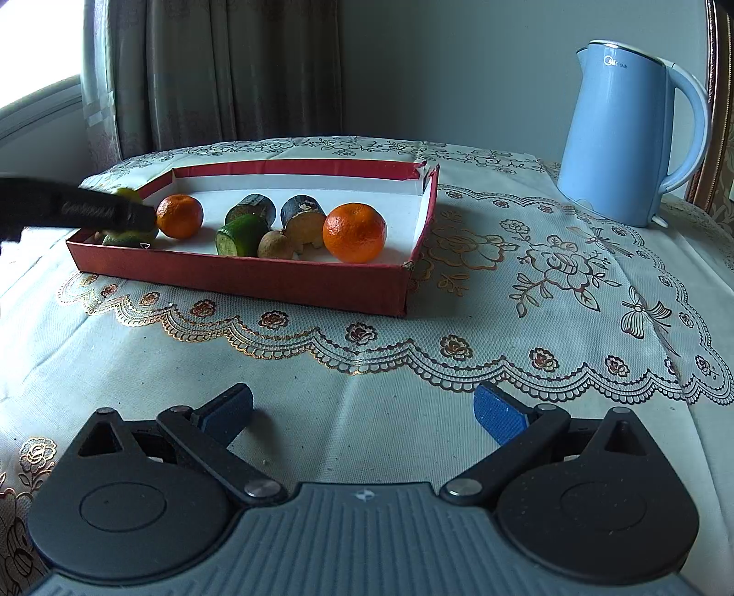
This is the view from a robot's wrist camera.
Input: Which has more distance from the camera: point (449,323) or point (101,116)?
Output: Point (101,116).
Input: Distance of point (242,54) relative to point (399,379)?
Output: 41.1 inches.
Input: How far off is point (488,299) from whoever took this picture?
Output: 8.4 inches.
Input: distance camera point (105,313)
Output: 8.0 inches.
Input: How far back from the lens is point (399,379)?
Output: 6.5 inches.
